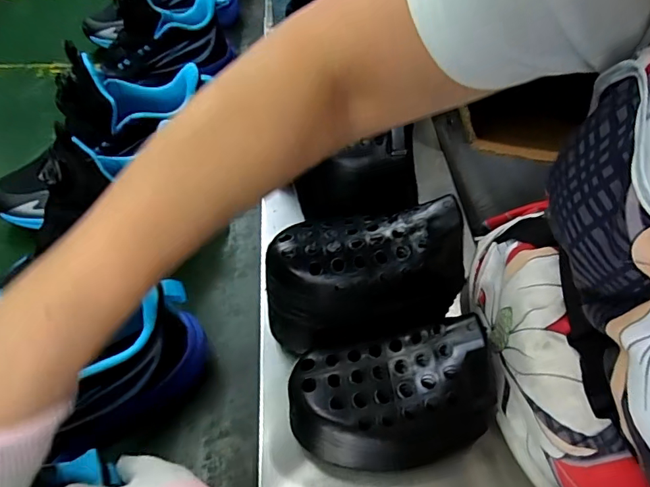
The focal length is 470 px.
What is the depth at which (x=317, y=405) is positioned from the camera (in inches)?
12.47

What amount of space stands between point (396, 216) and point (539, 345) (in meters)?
0.138

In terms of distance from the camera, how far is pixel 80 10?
1040 millimetres

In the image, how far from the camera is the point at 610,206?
8.31 inches

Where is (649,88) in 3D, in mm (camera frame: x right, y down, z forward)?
(140, -66, 194)

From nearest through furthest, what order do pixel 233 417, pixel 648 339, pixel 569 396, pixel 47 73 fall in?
pixel 648 339 → pixel 569 396 → pixel 233 417 → pixel 47 73

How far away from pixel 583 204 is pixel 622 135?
0.037 m

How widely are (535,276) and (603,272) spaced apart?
0.106 meters

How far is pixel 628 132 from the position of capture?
20.0cm

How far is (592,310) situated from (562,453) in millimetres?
104

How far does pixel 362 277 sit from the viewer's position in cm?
33.1

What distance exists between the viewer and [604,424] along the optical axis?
10.57 inches

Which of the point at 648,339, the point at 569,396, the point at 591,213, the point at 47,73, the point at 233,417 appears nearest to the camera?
the point at 648,339

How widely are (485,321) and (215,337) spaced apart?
261mm

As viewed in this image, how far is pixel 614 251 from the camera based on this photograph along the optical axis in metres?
0.211

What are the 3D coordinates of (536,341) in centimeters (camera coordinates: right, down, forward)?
(14.5, 6.8, 30.5)

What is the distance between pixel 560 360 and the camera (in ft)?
0.963

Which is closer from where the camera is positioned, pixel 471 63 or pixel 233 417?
pixel 471 63

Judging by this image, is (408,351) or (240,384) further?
(240,384)

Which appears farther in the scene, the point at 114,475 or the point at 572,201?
the point at 114,475

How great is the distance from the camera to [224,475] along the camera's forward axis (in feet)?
1.260

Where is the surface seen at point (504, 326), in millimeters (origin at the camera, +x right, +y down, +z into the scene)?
(139, 65, 345)

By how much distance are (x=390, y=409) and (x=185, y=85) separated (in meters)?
0.466
